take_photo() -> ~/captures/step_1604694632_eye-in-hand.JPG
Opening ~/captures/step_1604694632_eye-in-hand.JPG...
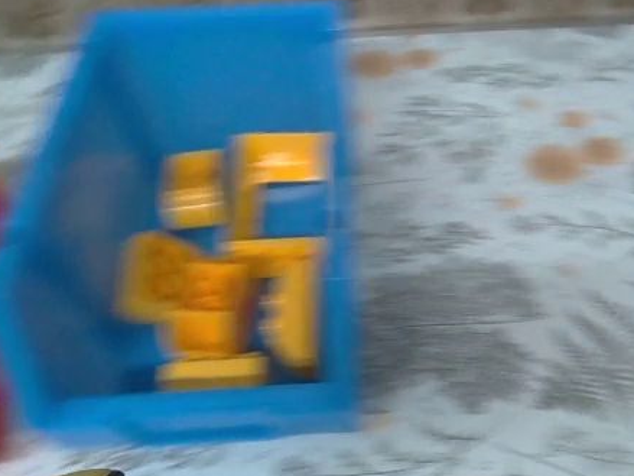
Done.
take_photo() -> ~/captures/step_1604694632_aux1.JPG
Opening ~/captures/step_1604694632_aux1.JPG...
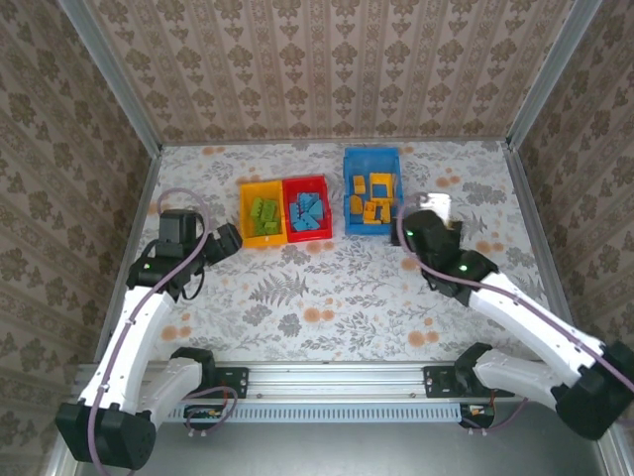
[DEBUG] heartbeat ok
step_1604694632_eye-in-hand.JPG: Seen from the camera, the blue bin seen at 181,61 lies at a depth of 353 mm.
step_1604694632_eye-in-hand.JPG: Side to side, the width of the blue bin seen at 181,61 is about 151 mm.
